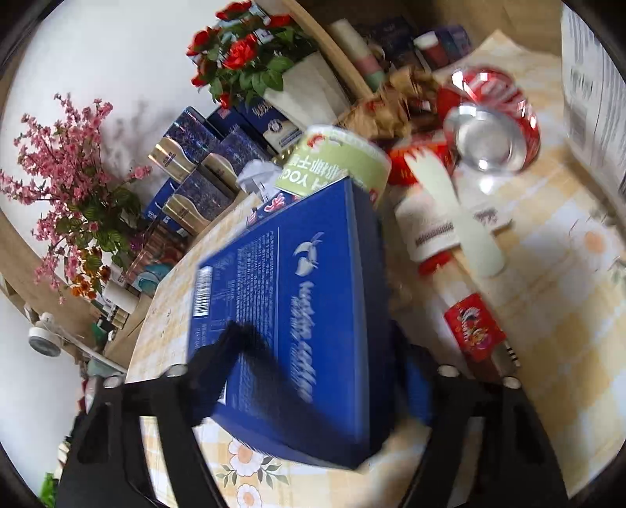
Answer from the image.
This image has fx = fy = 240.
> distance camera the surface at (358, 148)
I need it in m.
I'd say 0.136 meters.
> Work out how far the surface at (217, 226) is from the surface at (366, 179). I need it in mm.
It comes to 453 millimeters.
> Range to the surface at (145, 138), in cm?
That's 69.8 centimeters.
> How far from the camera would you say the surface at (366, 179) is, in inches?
Approximately 5.6 inches.
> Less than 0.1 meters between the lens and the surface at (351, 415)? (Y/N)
Y
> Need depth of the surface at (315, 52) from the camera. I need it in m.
0.366 meters from the camera.
